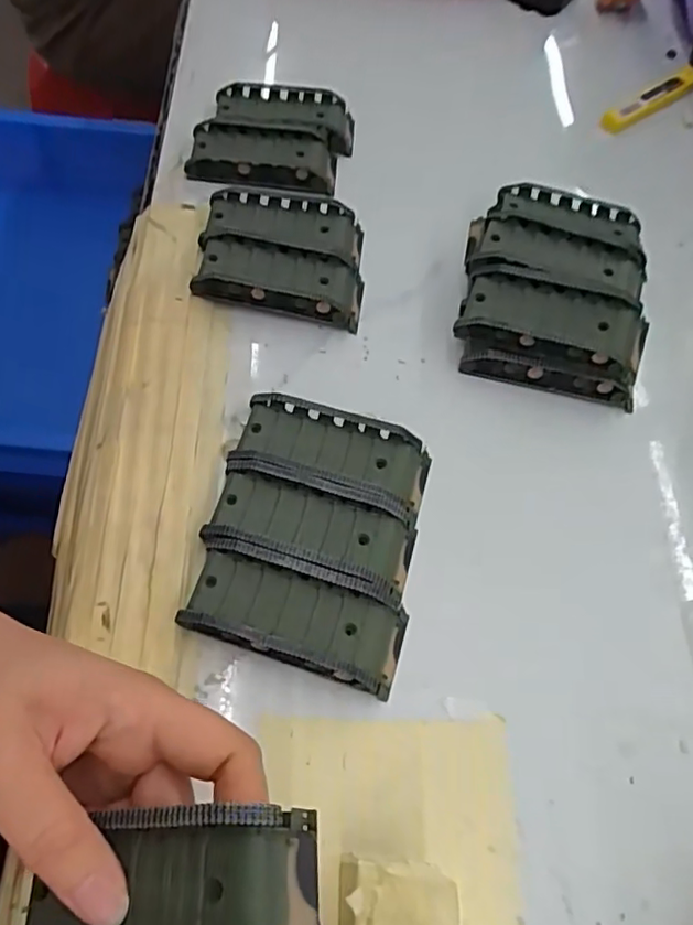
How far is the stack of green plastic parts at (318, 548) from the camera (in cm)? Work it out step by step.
Edges: (353, 414), (283, 662)
Physical span: about 12.3 cm
Span in pixels = sqrt((353 - 283)^2 + (662 - 414)^2) = 258 px
Focal length: about 670 px
Distance from the camera = focal length * physical span / span in pixels = 670 * 12.3 / 258 = 31.9 cm
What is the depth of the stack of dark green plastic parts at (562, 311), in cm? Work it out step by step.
Edges: (551, 187), (551, 392)
Physical span: about 12.1 cm
Span in pixels = 392 - 187 = 205 px
Distance from the camera = focal length * physical span / span in pixels = 670 * 12.1 / 205 = 39.5 cm
